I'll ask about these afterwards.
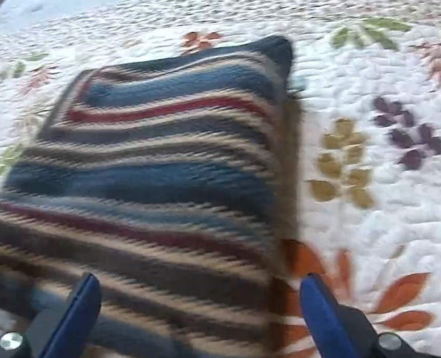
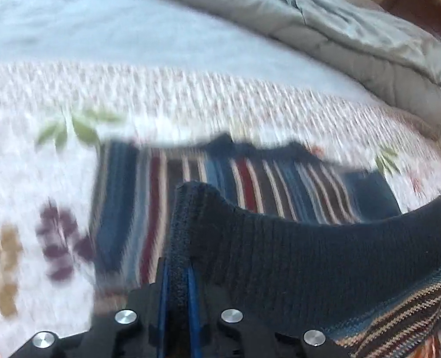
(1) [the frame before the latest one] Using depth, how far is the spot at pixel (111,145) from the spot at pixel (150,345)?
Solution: 0.158 m.
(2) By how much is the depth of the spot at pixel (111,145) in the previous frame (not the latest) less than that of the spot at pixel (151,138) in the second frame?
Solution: 0.118 m.
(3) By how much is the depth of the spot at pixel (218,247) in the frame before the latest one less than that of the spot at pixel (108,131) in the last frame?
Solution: 0.164 m.
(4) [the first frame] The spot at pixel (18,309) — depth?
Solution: 0.198 m.
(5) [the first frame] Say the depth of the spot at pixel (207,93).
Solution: 0.249 m.
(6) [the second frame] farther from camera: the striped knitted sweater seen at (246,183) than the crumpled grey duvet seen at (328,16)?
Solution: No.
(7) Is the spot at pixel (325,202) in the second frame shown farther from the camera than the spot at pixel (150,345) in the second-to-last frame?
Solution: Yes.
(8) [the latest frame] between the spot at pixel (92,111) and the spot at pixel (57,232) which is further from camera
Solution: The spot at pixel (92,111).
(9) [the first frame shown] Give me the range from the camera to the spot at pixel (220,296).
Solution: 0.172 m.
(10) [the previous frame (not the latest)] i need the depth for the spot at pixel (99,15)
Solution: 0.588 m.
